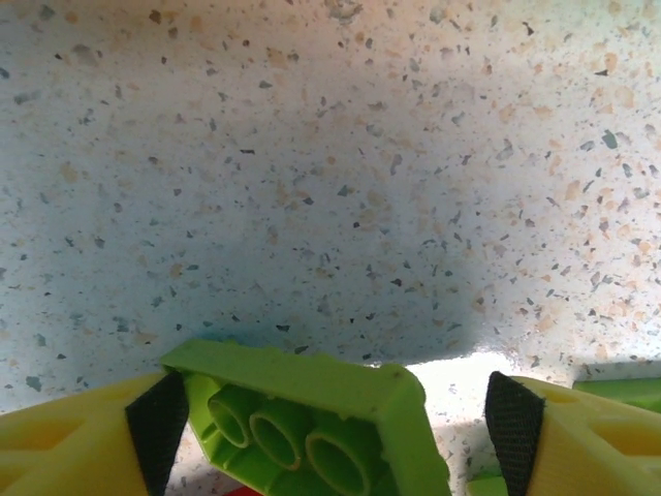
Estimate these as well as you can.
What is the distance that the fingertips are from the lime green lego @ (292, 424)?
about 1.6 centimeters
